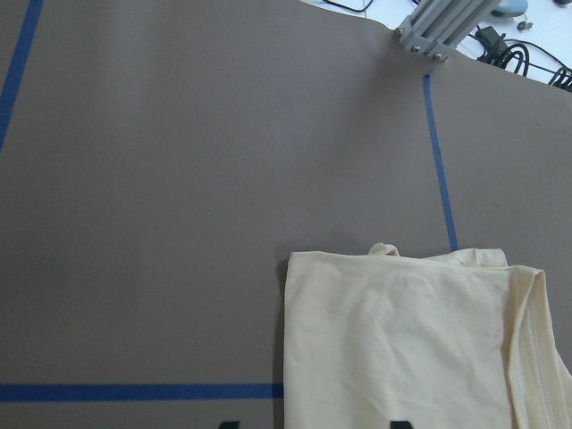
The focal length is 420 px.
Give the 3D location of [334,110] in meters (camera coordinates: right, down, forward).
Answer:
(0.049, -0.107, 0.418)

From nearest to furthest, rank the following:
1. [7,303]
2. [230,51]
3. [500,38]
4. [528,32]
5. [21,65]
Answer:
[7,303] < [21,65] < [230,51] < [500,38] < [528,32]

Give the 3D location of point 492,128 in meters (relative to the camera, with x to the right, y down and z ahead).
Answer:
(0.252, -0.109, 0.508)

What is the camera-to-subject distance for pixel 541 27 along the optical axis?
2.865ft

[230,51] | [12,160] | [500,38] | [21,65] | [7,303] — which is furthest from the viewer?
[500,38]

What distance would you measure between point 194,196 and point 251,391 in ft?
0.495

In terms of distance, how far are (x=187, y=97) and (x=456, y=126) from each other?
1.011 ft

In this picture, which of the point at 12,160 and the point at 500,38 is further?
the point at 500,38

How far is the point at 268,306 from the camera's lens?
12.47 inches

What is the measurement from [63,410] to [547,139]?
602 millimetres

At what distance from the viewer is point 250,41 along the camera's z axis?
16.12 inches

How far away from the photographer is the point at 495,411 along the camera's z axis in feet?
1.170

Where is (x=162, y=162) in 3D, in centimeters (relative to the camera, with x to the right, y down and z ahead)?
(-9.7, -4.3, 32.6)

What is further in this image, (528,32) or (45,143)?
(528,32)

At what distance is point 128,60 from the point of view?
1.145 feet

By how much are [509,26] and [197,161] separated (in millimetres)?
783

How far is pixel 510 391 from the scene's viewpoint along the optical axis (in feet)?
1.216

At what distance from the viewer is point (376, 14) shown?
67.6 cm

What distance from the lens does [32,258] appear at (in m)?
0.268

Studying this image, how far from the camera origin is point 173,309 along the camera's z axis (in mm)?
289

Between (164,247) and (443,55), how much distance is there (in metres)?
0.404

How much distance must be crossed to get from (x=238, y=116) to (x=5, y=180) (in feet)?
0.604

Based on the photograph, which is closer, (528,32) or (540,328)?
(540,328)
